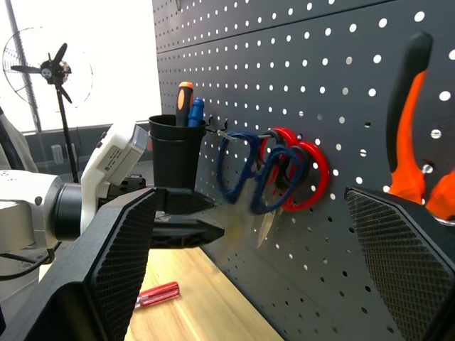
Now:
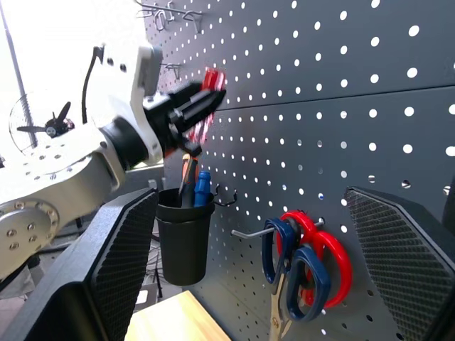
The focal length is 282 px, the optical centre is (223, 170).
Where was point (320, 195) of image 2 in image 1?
[300, 112]
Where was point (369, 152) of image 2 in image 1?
[345, 65]
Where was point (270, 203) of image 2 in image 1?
[257, 127]
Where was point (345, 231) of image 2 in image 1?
[318, 143]
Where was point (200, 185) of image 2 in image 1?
[193, 112]
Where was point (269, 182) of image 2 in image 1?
[257, 106]
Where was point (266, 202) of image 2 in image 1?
[253, 126]
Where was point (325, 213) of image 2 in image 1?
[303, 129]
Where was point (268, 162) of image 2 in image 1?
[258, 87]
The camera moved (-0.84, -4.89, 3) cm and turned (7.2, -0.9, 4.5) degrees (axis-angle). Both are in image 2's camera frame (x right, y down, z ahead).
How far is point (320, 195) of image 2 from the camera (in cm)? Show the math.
Same point in image 1: (300, 112)
Lens distortion: small
With the camera's turn undone = (300, 112) rotated by (-7.2, 0.9, -4.5) degrees = (300, 142)
Shift in y = 142 - 195 = -53 px
Pixels from centre = 142 - 170 = -28 px
Depth = (focal length * move down - pixels from centre * move ahead) / shift = (282 * (-4.89) - (-28) * 3) / (-53) = (-1378.98 - (-84)) / (-53) = -1294.98 / (-53) = 24.4 cm
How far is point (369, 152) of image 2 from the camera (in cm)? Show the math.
Same point in image 1: (345, 65)
Lens distortion: small
With the camera's turn undone = (345, 65) rotated by (-7.2, 0.9, -4.5) degrees = (338, 94)
Shift in y = 94 - 152 = -58 px
Pixels from centre = 94 - 170 = -76 px
Depth = (focal length * move down - pixels from centre * move ahead) / shift = (282 * (-4.89) - (-76) * 3) / (-58) = (-1378.98 - (-228)) / (-58) = -1150.98 / (-58) = 19.8 cm
